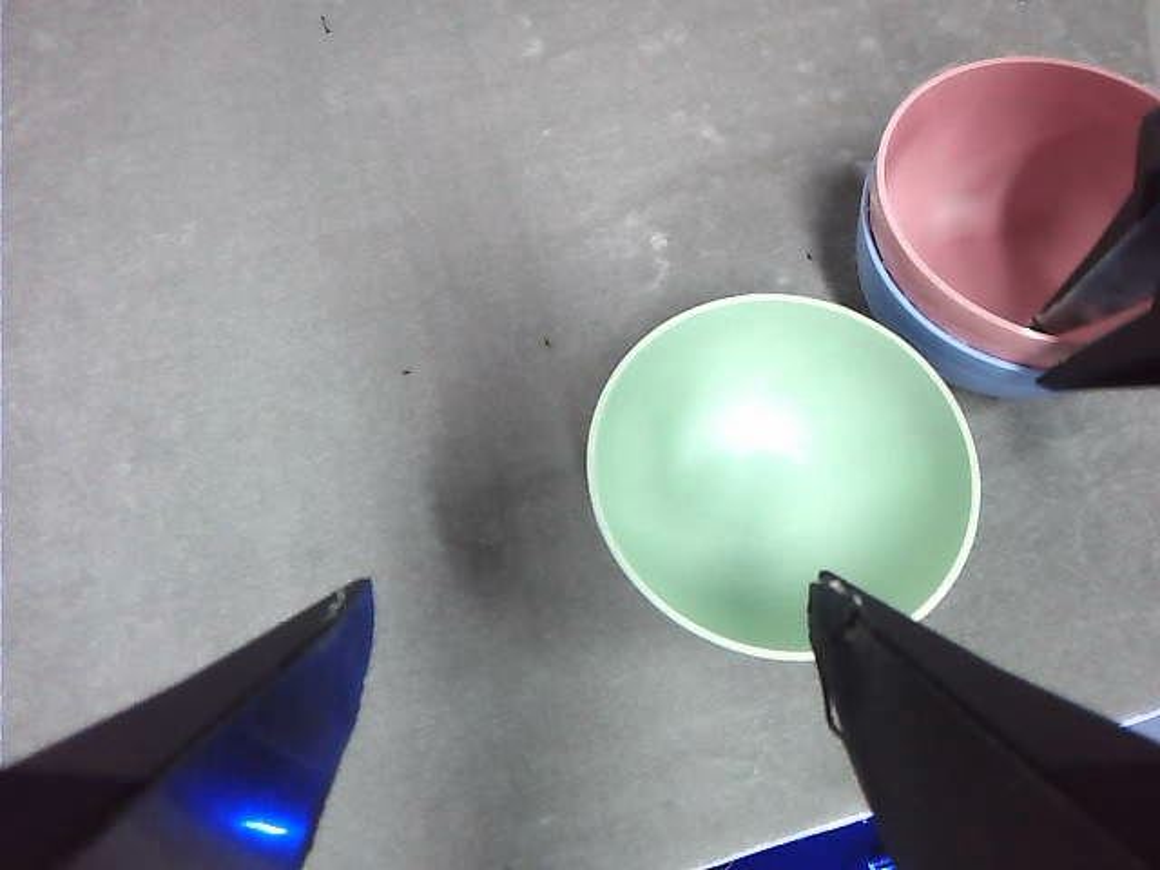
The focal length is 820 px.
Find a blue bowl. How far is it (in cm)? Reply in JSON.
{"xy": [972, 370], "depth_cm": 35.0}
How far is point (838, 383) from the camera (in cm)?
36.6
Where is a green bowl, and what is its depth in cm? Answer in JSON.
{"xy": [774, 443], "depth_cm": 39.0}
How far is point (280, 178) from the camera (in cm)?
47.5
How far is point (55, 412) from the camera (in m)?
0.424
